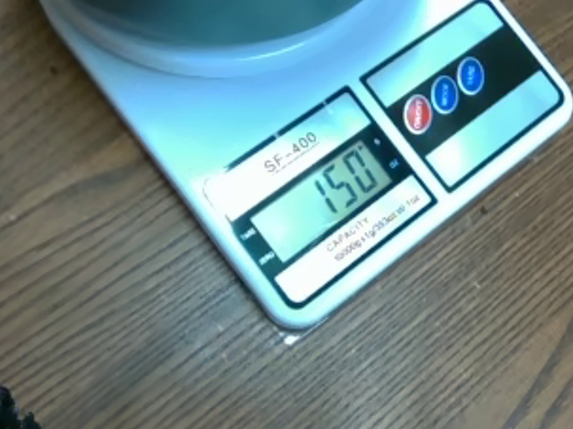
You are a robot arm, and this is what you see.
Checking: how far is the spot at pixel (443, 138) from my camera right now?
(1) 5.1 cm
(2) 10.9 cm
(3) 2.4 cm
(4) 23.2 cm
(4) 23.2 cm
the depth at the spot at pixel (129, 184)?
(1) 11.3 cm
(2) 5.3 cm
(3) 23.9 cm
(3) 23.9 cm
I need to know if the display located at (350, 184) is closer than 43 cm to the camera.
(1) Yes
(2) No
(1) Yes
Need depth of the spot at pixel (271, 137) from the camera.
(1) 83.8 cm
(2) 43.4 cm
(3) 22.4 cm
(3) 22.4 cm
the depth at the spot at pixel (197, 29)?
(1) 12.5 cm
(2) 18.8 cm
(2) 18.8 cm
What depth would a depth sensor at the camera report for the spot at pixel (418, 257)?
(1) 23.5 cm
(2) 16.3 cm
(1) 23.5 cm
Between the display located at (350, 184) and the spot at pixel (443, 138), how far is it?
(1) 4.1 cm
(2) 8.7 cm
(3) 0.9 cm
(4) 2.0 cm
(1) 4.1 cm
